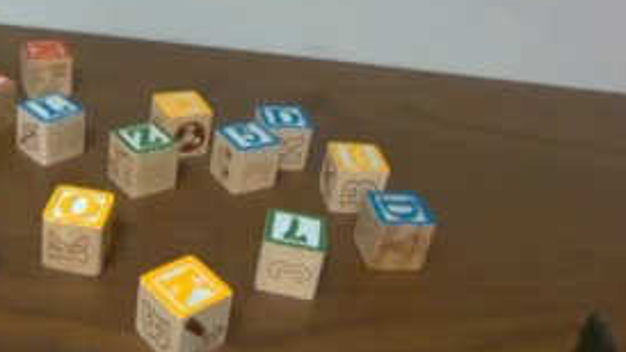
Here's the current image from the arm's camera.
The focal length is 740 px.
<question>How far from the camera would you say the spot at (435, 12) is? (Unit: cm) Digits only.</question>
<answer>62.1</answer>
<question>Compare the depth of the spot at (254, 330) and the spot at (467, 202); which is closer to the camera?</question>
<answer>spot at (254, 330)</answer>
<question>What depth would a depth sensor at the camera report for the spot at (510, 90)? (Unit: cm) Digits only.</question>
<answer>64.3</answer>
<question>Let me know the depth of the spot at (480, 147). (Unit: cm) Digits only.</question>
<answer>54.3</answer>
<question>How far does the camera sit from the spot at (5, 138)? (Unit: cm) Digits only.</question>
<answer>43.5</answer>
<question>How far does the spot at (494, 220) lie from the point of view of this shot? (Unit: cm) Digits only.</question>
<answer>46.4</answer>
